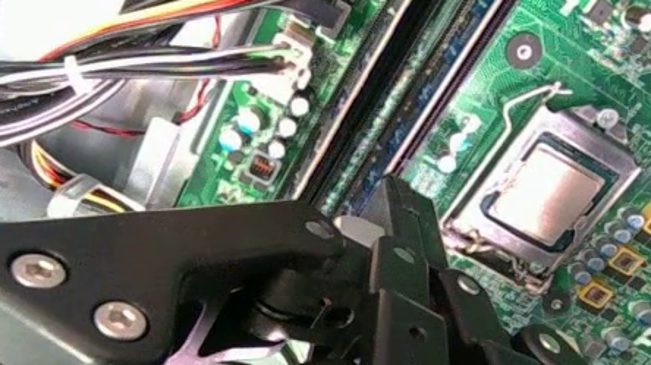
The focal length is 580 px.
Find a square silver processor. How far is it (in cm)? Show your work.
Position in the image: (550, 178)
Edge pixels: (509, 256), (590, 107)
Size in the image = √((590 − 509)² + (256 − 107)²) = 170 px
Physical size ≈ 6.2 cm
Depth = focal length × physical size ÷ size in the image = 580 × 6.2 ÷ 170 = 21.2 cm
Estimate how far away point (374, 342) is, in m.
0.089
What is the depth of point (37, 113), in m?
0.153
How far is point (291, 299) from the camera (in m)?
0.111
